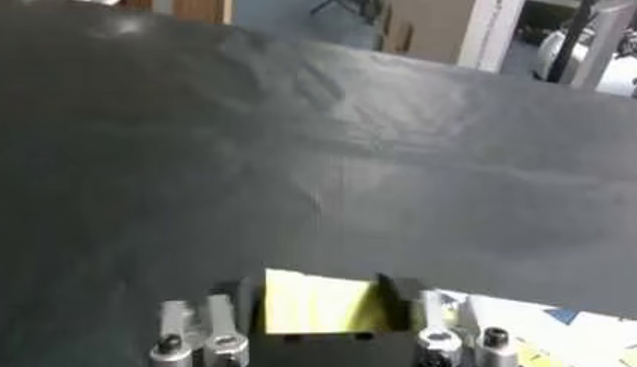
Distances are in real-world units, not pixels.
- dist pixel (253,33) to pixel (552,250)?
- ~343 mm
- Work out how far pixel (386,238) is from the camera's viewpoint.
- ~281 mm
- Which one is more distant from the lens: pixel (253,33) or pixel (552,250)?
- pixel (253,33)
